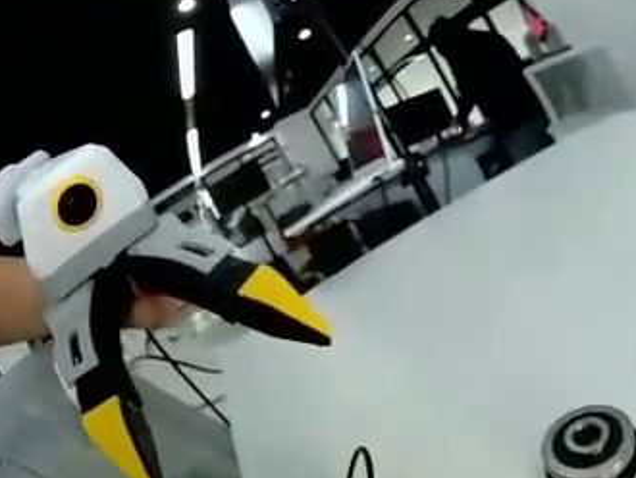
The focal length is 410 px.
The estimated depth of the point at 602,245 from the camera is 29.8 centimeters.
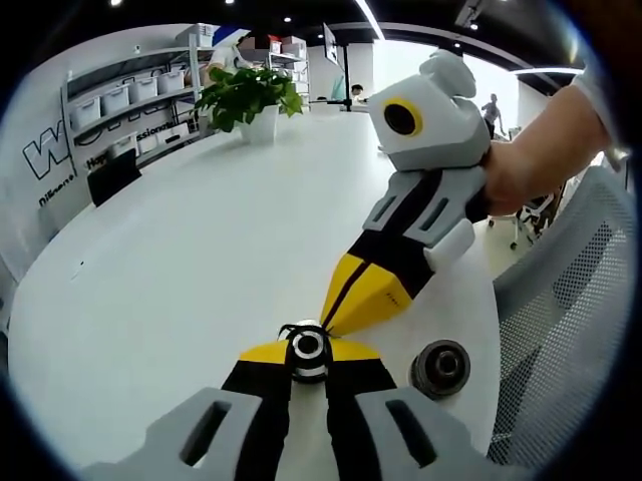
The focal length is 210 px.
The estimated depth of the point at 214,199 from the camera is 32.7 centimeters.
